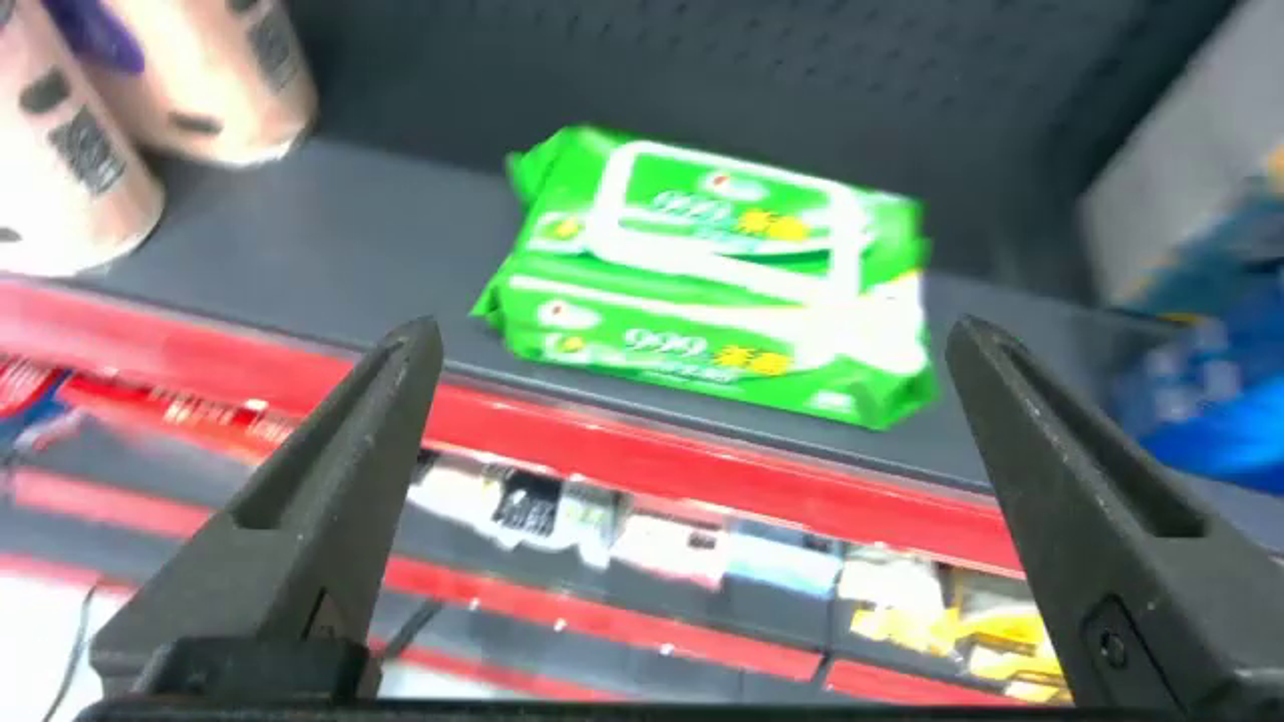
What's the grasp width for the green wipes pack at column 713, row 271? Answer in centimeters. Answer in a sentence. I'd say 11.0 cm.
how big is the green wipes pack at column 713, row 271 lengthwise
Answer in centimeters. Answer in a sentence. It's about 17.5 cm long.
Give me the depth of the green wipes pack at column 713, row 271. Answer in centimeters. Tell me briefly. Somewhere near 27.3 cm.
